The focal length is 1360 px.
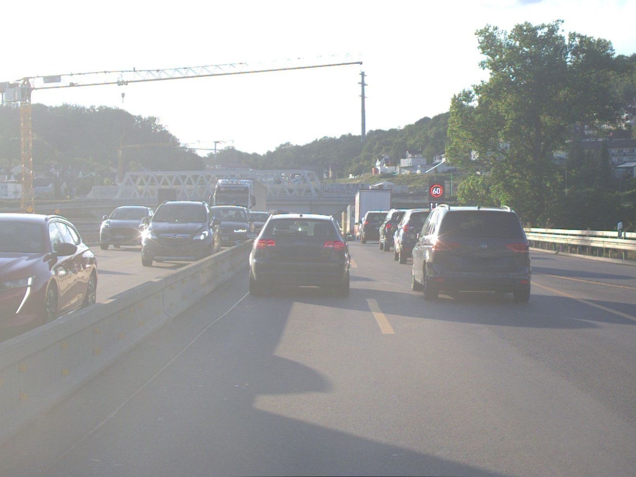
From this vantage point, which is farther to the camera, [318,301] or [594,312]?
[318,301]

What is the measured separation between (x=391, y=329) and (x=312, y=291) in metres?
7.35

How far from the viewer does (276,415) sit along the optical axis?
32.8 feet

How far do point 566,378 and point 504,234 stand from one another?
971 cm

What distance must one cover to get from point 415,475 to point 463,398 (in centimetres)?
322

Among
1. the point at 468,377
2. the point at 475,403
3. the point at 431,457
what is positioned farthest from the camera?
the point at 468,377

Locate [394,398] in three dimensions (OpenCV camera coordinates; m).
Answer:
(0.61, 1.28, 10.96)

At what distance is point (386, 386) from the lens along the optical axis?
11707mm

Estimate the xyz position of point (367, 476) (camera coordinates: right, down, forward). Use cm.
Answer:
(28, 135, 779)

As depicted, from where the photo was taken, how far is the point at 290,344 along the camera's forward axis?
1511 cm

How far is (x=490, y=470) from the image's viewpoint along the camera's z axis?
7.96 m

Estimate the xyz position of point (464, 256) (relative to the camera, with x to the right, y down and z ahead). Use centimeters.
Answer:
(236, 28, 2189)

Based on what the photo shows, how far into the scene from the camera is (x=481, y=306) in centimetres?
2127

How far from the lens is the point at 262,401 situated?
1071 centimetres

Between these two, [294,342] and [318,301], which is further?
[318,301]

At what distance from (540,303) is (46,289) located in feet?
31.1

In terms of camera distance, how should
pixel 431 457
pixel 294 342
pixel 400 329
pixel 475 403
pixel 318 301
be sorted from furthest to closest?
1. pixel 318 301
2. pixel 400 329
3. pixel 294 342
4. pixel 475 403
5. pixel 431 457

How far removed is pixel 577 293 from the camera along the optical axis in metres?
25.0

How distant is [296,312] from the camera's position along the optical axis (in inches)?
767

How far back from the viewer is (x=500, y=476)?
25.7 feet

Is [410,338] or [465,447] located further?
[410,338]

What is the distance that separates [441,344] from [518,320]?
3710mm

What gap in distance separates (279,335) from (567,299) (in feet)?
29.7
